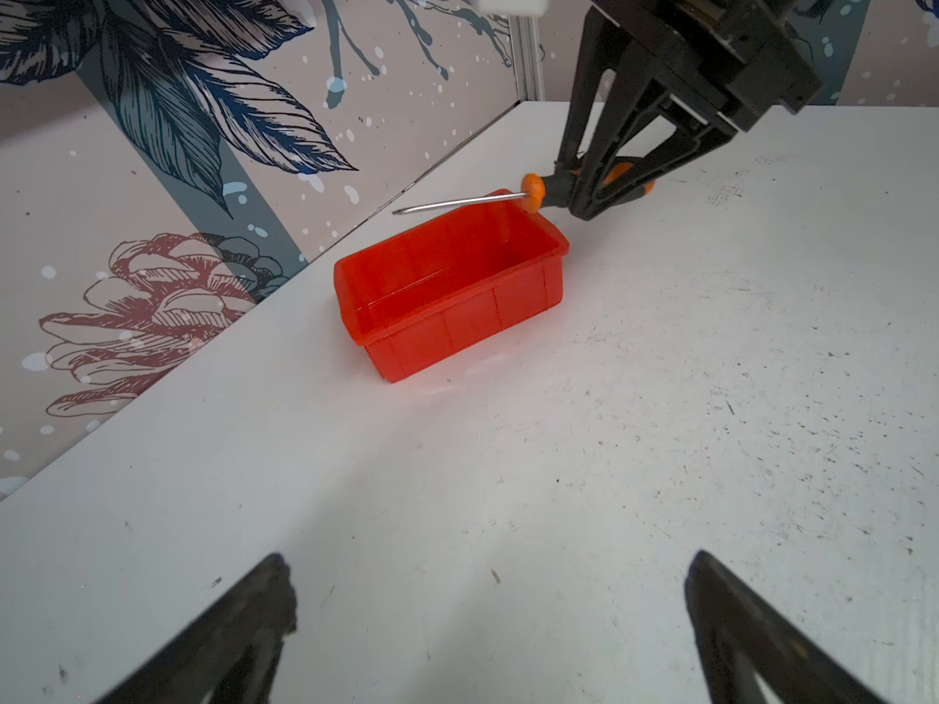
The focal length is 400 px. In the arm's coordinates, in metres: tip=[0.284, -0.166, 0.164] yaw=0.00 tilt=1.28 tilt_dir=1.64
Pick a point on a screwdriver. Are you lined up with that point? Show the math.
Screwdriver: at (547, 192)
Going straight down, the gripper lands at: (550, 684)
Error right in the image ≈ 0.038 m
Error up in the image ≈ 0.177 m
Image right, in the arm's axes = (cos(yaw), sin(yaw)) = (cos(0.00), sin(0.00)) = (1.000, 0.000)
Image up, in the arm's axes = (-sin(yaw), cos(yaw)) = (0.000, 1.000)
Move = error right · image right + error up · image up = 0.038 · (1.000, 0.000) + 0.177 · (0.000, 1.000) = (0.038, 0.177) m
New position = tip + move = (0.284, -0.166) + (0.038, 0.177) = (0.322, 0.011) m
Distance to move = √(0.038² + 0.177²) = 0.181 m
Lined up (within 0.02 m)? 0.181 ≥ 0.02, so no
